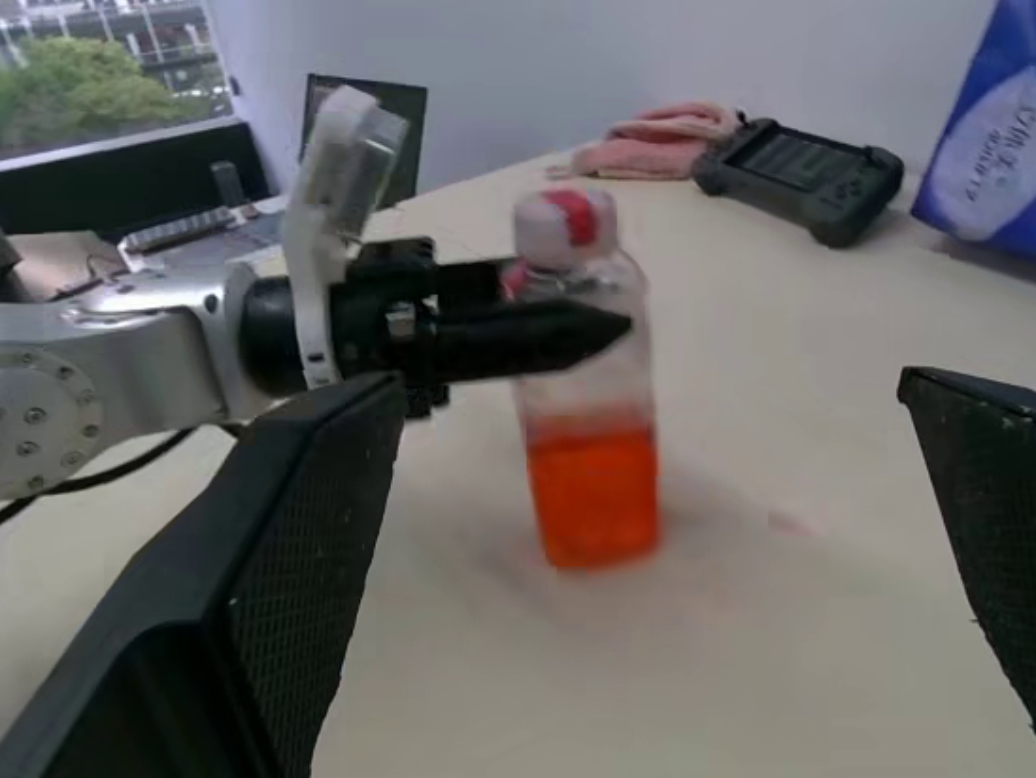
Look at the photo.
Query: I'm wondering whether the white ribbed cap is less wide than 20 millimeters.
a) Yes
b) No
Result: b) No
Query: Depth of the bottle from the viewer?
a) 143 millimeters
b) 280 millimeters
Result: b) 280 millimeters
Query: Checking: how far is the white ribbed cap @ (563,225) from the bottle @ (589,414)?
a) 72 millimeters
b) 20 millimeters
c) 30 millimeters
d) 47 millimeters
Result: a) 72 millimeters
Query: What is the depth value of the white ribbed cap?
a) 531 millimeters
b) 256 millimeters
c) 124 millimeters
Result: b) 256 millimeters
